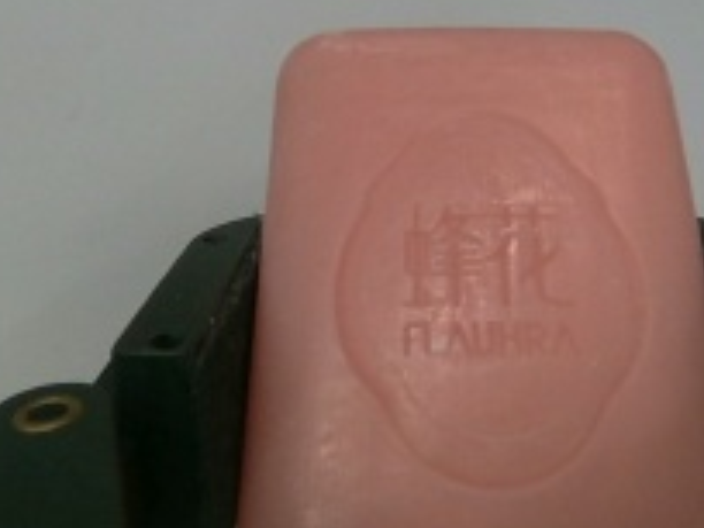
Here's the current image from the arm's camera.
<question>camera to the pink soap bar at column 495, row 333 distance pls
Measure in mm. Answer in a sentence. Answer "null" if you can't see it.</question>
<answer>The image puts the pink soap bar at column 495, row 333 at a depth of 79mm.</answer>
